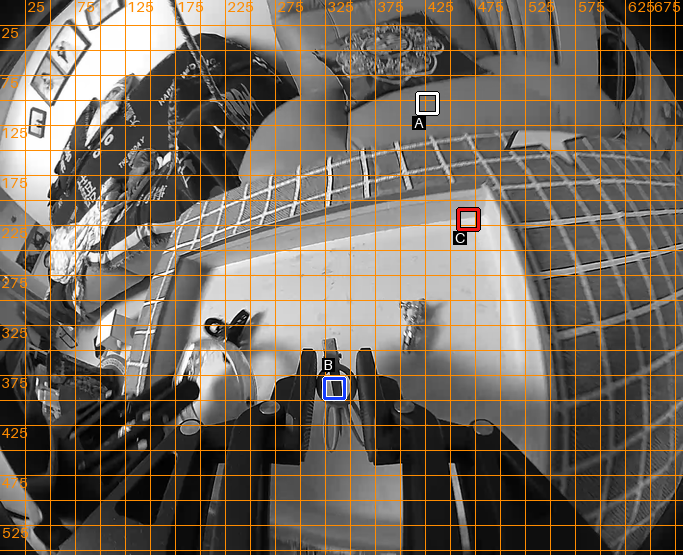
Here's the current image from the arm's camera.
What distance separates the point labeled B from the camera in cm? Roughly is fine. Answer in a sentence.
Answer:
The camera is 12 cm from the point labeled B.
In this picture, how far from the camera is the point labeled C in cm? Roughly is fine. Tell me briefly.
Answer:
17 cm or so.
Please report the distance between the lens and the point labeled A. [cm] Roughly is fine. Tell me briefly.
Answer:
Depth: 43 cm.
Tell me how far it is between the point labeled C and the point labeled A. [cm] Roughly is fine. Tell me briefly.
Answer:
44 cm
